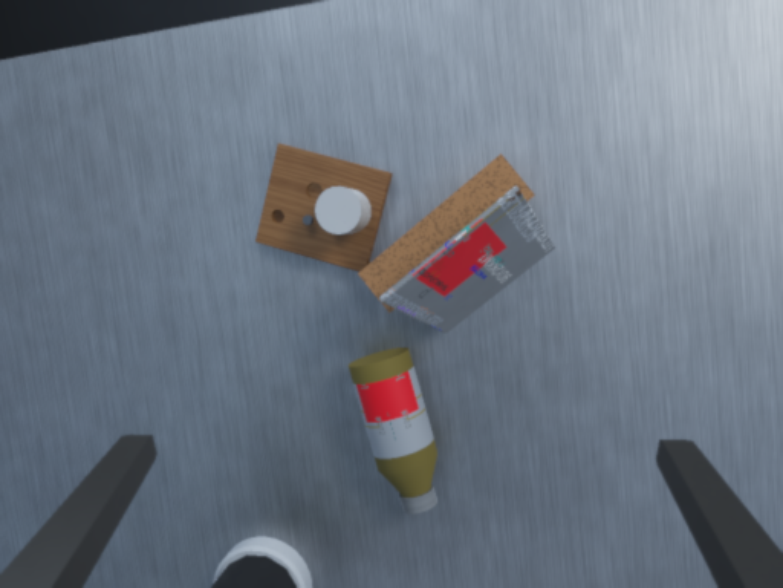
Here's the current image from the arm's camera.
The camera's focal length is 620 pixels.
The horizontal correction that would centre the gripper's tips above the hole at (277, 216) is 178mm.
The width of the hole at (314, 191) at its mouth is 14mm.
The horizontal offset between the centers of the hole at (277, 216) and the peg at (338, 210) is 63mm.
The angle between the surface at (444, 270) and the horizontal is 66°.
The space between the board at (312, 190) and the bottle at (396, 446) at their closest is 69mm.
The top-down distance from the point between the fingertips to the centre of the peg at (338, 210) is 118mm.
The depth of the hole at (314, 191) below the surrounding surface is 4mm.
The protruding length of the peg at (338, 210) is 39mm.
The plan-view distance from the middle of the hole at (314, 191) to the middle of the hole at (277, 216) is 39mm.
